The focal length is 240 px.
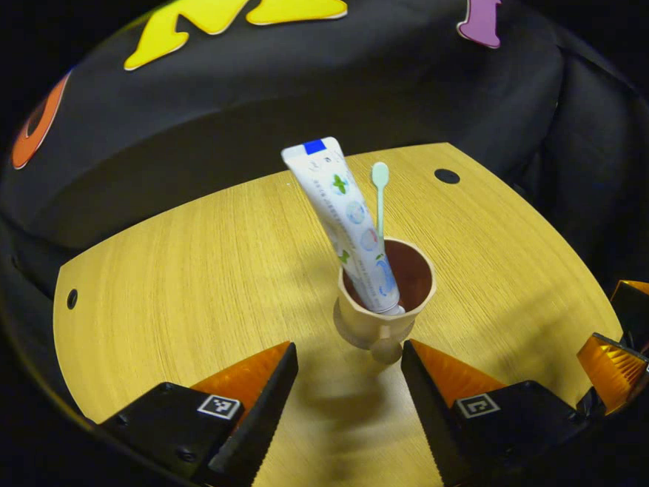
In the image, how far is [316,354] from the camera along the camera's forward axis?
23.0 cm

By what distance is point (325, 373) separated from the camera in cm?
21.6

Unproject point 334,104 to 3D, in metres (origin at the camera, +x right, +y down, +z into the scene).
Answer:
(0.009, -0.250, 0.315)

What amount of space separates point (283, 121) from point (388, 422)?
461 mm

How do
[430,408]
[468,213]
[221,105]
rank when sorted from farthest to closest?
[468,213] > [221,105] > [430,408]

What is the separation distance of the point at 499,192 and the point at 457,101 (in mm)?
252

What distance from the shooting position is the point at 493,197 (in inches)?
15.40

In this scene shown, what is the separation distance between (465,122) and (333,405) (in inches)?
25.94

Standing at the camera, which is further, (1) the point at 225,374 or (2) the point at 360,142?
(2) the point at 360,142

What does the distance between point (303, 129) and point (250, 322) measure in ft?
1.059

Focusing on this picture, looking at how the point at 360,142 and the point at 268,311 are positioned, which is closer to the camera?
the point at 268,311

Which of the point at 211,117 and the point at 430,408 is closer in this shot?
the point at 430,408

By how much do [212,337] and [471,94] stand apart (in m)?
0.697

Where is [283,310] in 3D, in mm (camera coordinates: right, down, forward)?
(-50, 89, 267)

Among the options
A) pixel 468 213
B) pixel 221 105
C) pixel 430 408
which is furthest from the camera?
pixel 468 213

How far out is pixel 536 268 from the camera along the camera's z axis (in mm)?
277

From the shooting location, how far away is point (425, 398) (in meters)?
0.080

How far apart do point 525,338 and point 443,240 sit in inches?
8.30

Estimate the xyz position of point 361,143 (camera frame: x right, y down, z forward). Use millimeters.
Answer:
(63, -209, 394)

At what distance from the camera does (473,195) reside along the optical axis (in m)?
0.396

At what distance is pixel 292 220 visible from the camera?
361 mm

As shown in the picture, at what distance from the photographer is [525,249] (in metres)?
0.304

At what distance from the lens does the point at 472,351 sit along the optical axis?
0.211 m
